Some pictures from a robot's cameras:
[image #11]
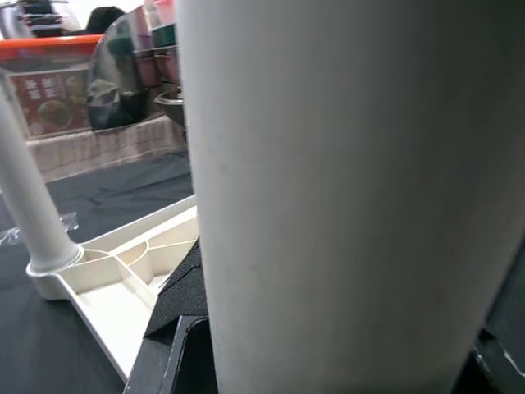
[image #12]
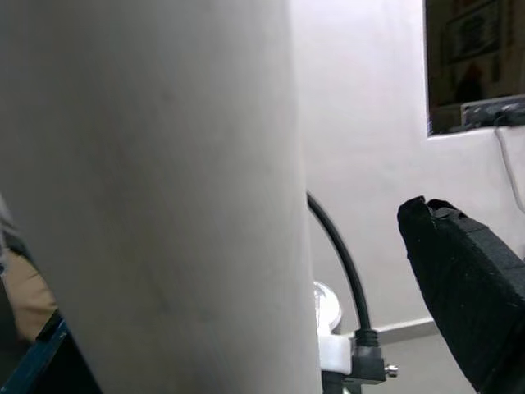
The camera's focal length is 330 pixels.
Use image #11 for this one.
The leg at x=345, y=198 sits 4.3 centimeters from the camera.
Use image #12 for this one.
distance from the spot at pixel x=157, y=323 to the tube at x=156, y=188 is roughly 2.2 centimeters
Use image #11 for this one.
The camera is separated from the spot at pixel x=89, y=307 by 29.3 centimeters.
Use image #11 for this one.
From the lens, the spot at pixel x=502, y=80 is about 3.7 centimeters away.
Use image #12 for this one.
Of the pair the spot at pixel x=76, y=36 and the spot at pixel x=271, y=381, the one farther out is the spot at pixel x=271, y=381.
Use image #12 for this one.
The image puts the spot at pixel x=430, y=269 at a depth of 8.0 centimeters.
